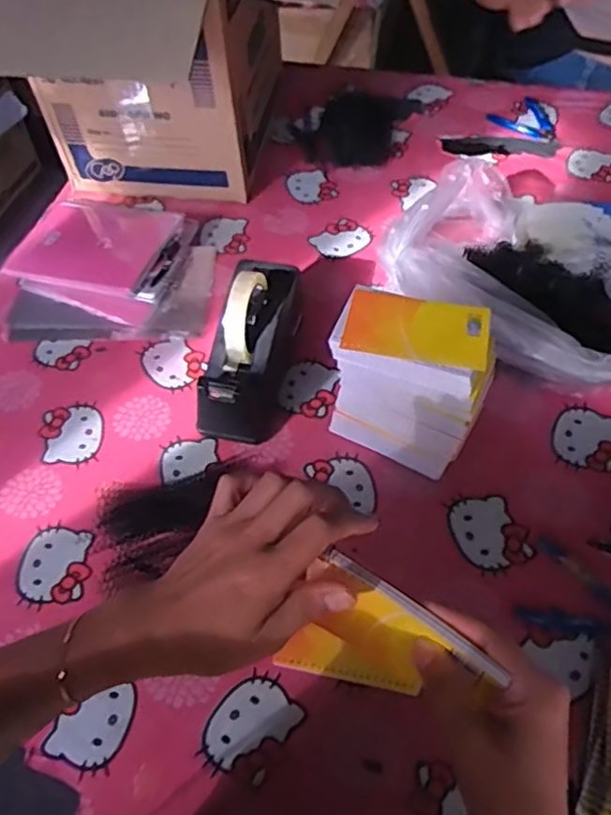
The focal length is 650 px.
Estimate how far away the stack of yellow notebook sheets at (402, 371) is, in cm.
65.2
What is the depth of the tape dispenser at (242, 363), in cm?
72.7
